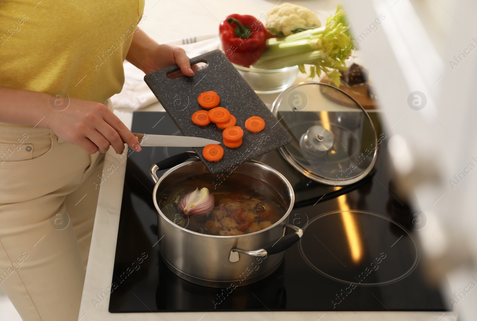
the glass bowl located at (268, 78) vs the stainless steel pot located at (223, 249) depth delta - 0.4 meters
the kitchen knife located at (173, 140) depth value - 1.1 meters
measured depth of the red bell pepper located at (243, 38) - 1.4 meters
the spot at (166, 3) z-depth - 1.8 meters
